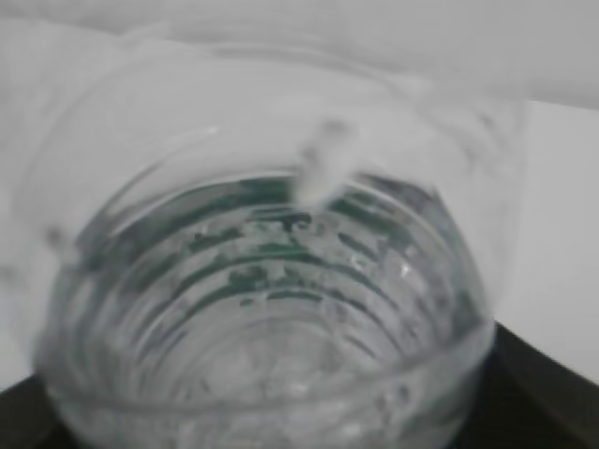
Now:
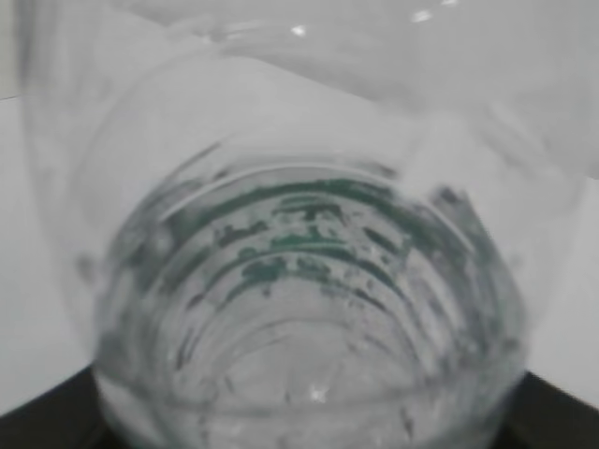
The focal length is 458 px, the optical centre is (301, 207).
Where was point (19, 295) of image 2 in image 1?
out of view
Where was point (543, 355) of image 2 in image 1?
[483, 265]
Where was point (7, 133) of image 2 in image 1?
out of view
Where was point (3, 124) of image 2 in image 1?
out of view
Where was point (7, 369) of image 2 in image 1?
out of view
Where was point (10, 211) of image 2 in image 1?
out of view
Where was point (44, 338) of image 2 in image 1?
out of view
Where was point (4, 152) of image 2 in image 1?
out of view
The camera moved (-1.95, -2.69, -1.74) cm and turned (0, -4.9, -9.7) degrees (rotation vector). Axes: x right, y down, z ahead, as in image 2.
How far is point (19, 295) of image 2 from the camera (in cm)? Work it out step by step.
Same point in image 1: out of view, so can't triangulate
Depth ≈ 21.8 cm
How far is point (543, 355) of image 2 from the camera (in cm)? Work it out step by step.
Same point in image 1: (483, 265)
Lens distortion: small
Corrected for the turn = (483, 265) rotated by (0, 4.9, 9.7) degrees = (517, 302)
Parallax in y = 302 - 355 = -53 px
Pixels from centre = 302 - 207 = 95 px
Depth = (focal length × move down - pixels from centre × move ahead) / parallax = (458 × (-2.69) - 95 × (-1.74)) / (-53) = (-1232.02 - (-165.3)) / (-53) = -1066.72 / (-53) = 20.1 cm
